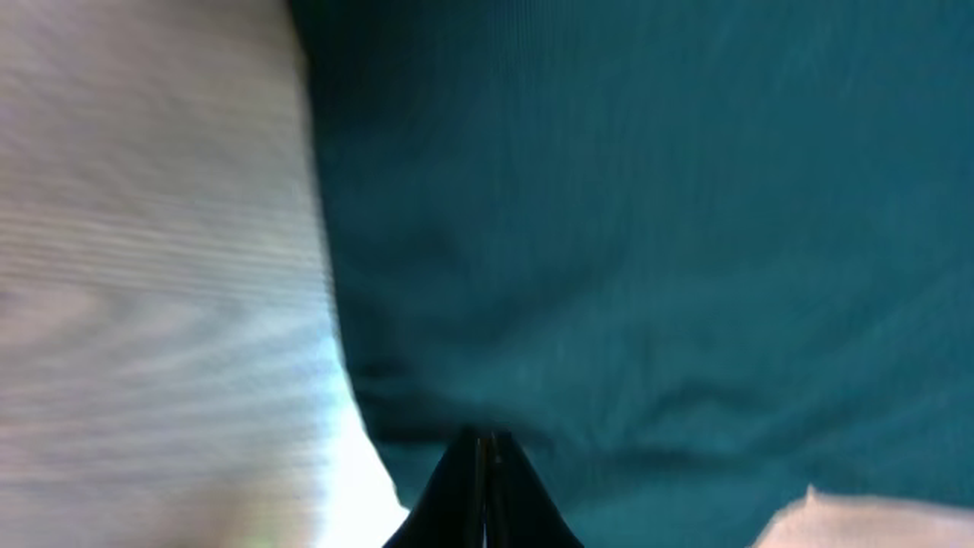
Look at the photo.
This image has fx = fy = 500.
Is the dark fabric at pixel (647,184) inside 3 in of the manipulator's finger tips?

No

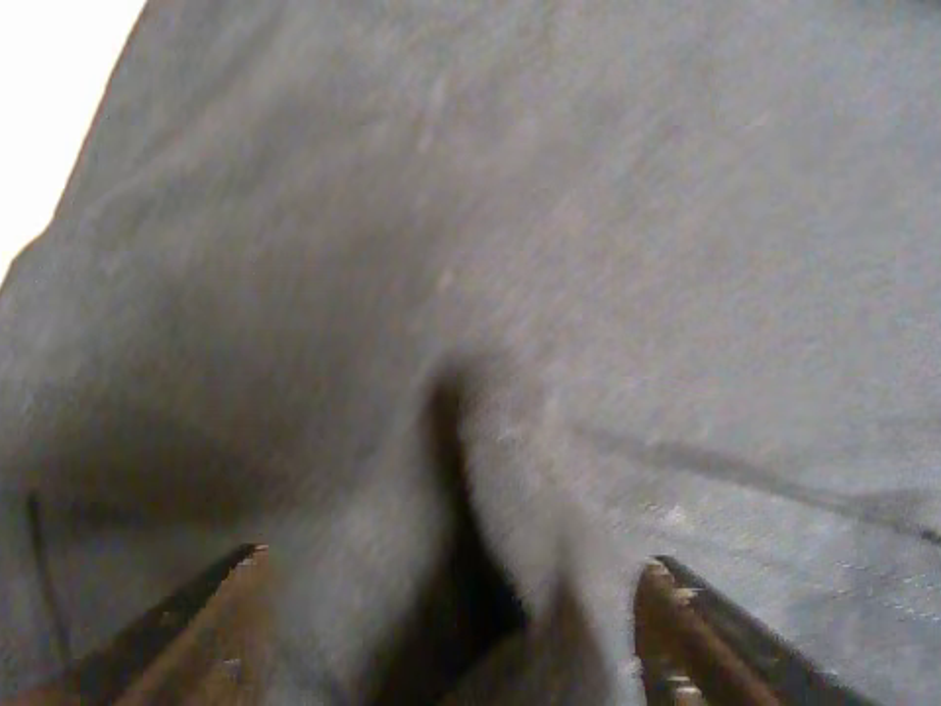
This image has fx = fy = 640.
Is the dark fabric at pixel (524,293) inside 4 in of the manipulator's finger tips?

Yes

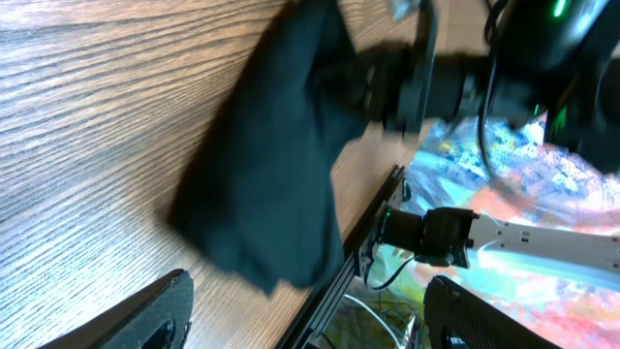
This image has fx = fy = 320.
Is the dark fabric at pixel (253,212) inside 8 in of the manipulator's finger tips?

Yes

